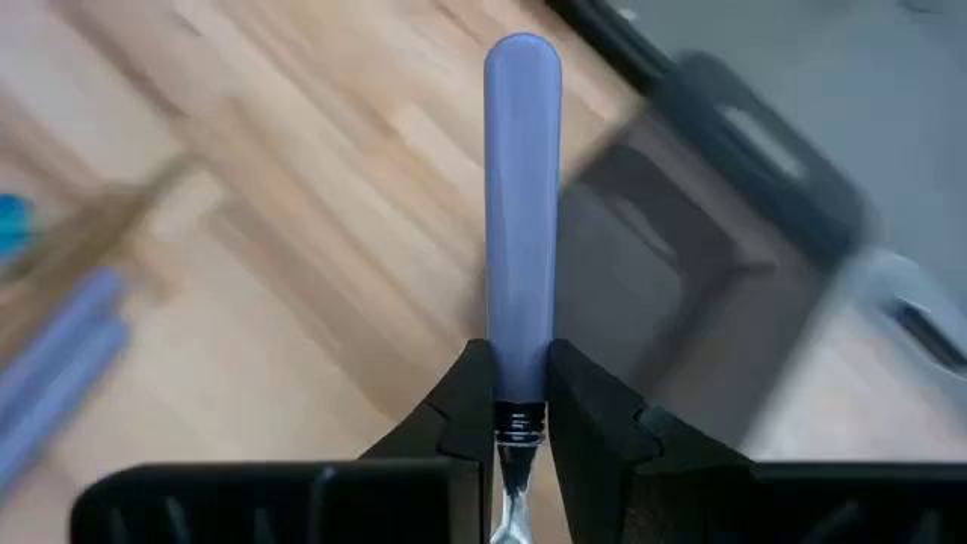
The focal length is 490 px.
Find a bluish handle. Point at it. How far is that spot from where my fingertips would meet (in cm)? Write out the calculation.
Where the fingertips would meet: at (528, 358), depth ≈ 10.9 cm
Bluish handle: at (522, 77), depth ≈ 10.0 cm
Ahead = object depth − fingertip depth = 10.0 − 10.9 = -0.9 cm
Right of the fingertips ≈ -0.2 cm
Down from the fingertips ≈ -5.9 cm
Total distance = √(ahead² + right² + down²) = √((-0.9)² + (-0.2)² + (-5.9)²) = 6.0 cm
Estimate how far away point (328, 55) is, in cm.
30.0
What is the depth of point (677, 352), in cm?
29.7
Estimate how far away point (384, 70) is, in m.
0.31
